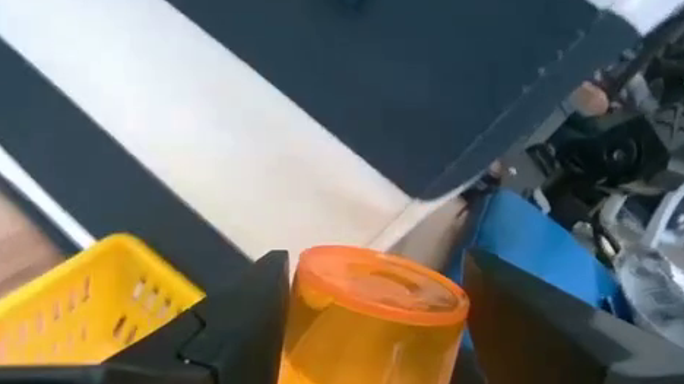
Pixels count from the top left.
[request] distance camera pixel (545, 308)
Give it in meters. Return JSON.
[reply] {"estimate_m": 0.075}
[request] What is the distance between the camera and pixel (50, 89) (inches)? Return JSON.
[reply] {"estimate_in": 8.2}
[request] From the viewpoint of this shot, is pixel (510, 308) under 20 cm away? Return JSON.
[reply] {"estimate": true}
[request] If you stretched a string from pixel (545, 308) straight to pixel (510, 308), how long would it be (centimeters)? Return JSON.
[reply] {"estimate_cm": 0.8}
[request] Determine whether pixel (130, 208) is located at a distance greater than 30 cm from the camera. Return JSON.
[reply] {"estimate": false}
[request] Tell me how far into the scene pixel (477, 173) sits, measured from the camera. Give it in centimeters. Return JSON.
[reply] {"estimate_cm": 13.2}
